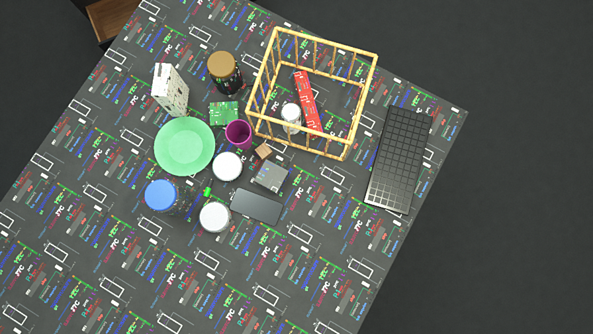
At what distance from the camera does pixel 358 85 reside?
119.9cm

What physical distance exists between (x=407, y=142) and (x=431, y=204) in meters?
0.85

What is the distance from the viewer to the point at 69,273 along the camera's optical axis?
1.11m

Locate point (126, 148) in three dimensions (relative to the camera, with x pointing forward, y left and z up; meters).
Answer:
(1.181, 0.499, 0.055)

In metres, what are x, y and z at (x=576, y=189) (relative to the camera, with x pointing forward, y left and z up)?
(1.902, -1.328, -0.105)

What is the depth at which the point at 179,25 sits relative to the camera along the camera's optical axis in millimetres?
1255

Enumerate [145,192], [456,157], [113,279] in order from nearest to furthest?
[145,192] < [113,279] < [456,157]

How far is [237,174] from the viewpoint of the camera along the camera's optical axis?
1126 mm

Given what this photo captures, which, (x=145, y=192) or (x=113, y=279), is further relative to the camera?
(x=113, y=279)

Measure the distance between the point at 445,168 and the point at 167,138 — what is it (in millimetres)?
1332

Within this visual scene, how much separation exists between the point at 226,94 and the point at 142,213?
42.0cm

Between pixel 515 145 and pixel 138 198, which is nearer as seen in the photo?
pixel 138 198

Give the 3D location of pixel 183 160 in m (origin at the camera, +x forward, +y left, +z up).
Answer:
(1.167, 0.328, 0.018)

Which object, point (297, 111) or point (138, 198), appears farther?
point (138, 198)

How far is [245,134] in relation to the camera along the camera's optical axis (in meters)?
1.18

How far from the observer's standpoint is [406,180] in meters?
1.13

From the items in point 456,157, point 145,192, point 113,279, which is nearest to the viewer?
point 145,192

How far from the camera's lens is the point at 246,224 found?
3.716 ft

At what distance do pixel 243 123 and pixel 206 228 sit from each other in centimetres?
30.6

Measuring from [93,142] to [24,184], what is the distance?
0.746ft

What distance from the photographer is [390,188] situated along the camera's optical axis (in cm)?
113.0

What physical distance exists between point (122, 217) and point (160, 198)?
22.3 cm

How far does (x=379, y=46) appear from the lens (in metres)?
2.06
